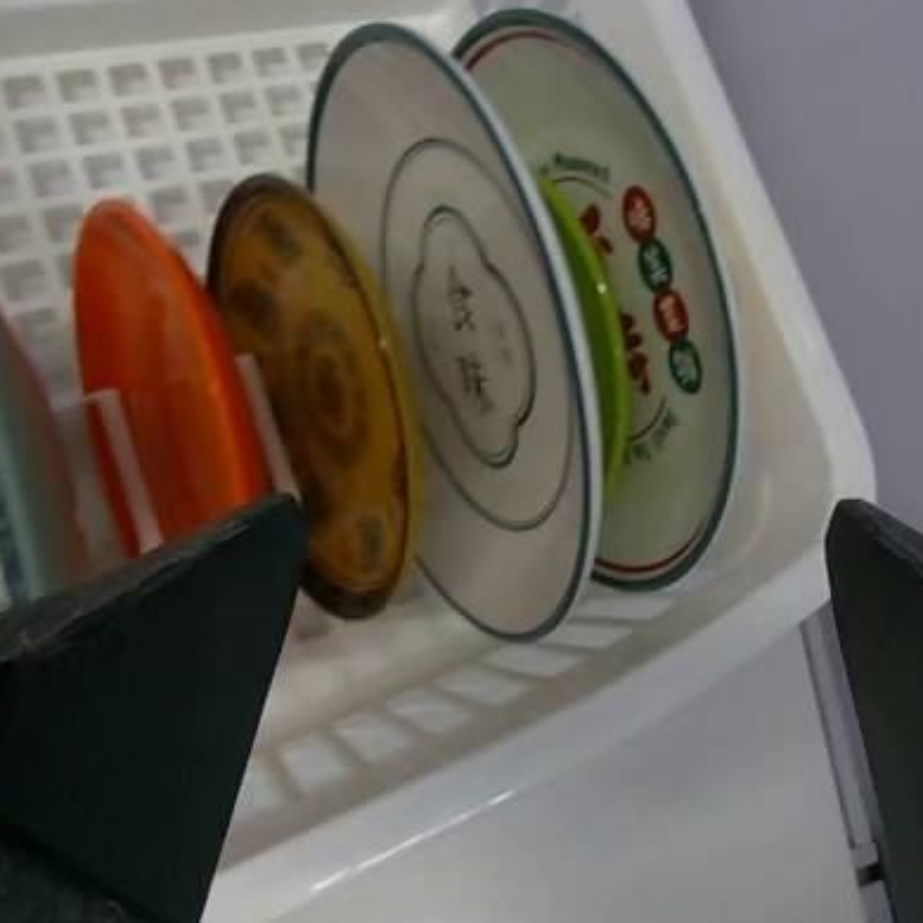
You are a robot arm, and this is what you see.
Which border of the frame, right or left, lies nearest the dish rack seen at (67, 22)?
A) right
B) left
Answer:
B)
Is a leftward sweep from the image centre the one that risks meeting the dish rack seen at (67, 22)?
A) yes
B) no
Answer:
A)
